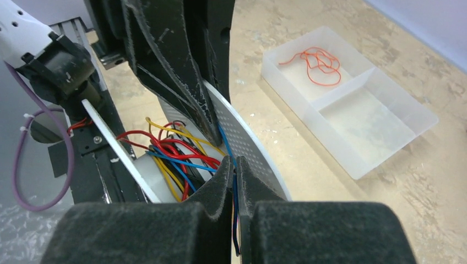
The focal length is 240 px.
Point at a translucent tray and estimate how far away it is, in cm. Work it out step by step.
Pixel: (360, 114)
Endpoints: (298, 38), (397, 150)
Apparent size = sqrt((397 - 298)^2 + (150 - 38)^2) = 149 px
True size: about 29.5 cm
Distance = focal length * true size / apparent size = 240 * 29.5 / 149 = 47.5 cm
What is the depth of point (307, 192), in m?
0.394
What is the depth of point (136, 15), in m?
0.101
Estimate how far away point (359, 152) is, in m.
0.430
